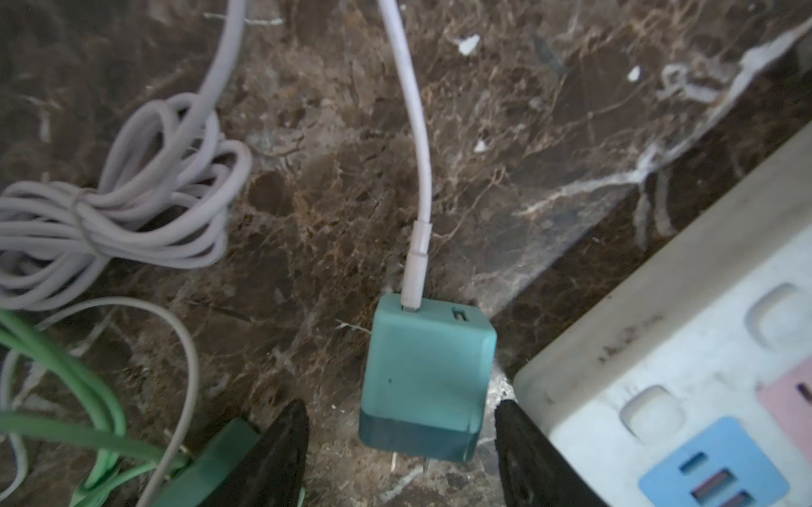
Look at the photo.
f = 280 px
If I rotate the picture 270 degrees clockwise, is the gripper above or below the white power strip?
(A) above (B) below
B
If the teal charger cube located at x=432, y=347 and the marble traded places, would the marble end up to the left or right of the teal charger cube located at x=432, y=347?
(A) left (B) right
A
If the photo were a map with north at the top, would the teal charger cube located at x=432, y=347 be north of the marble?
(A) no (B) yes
A
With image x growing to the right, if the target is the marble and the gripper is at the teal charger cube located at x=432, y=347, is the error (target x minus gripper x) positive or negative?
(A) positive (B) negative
A
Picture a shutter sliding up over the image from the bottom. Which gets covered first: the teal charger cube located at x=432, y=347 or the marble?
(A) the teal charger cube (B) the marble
A
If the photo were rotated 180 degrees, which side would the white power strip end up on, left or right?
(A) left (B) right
A
